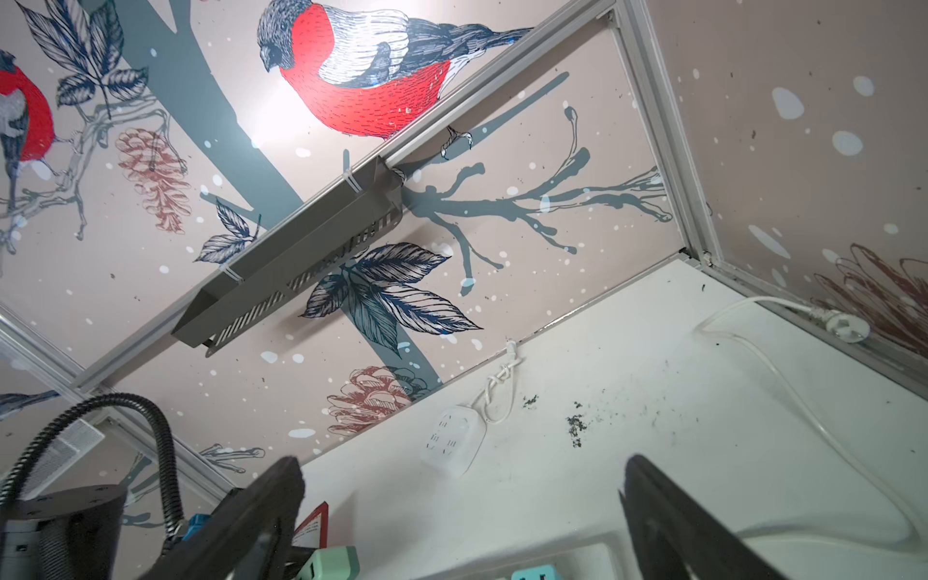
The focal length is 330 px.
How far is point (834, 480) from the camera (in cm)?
27.1
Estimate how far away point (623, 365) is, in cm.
47.6
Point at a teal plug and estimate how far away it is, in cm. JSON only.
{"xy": [333, 562], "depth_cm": 30.8}
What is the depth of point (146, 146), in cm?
55.5
